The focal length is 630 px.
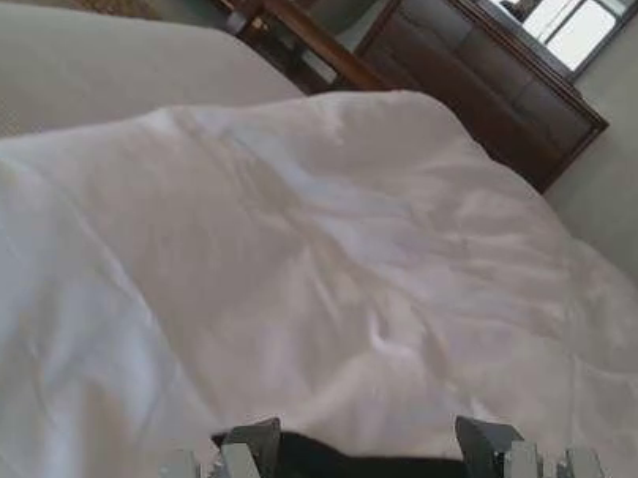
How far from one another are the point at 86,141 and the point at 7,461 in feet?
0.692

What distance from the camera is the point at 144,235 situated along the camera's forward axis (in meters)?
0.348

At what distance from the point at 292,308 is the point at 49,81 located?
59.0 cm

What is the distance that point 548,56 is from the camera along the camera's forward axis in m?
3.203

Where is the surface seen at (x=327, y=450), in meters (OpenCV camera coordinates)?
(0.005, 0.116, 0.332)

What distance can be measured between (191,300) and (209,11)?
3.270 m

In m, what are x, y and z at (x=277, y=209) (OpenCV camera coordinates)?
(-0.037, -0.026, 0.570)

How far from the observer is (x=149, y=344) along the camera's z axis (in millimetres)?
310

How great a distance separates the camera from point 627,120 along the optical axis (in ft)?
10.427

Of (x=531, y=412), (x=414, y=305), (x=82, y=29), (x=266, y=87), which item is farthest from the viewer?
(x=266, y=87)

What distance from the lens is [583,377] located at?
0.672 m

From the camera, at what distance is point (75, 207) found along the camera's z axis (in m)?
0.317

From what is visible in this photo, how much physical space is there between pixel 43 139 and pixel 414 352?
30.0 centimetres

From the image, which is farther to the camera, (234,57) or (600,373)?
(234,57)

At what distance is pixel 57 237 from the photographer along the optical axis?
29.7cm

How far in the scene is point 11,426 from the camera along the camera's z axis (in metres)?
0.237

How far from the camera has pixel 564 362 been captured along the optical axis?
0.672 meters

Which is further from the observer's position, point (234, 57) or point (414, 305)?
point (234, 57)

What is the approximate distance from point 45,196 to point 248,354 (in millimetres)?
142

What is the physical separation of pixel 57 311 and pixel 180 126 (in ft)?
0.860

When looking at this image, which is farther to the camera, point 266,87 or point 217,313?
point 266,87

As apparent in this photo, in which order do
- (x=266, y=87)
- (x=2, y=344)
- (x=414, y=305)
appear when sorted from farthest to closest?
(x=266, y=87) → (x=414, y=305) → (x=2, y=344)

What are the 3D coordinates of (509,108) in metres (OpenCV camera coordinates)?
(0.877, -0.599, 2.906)
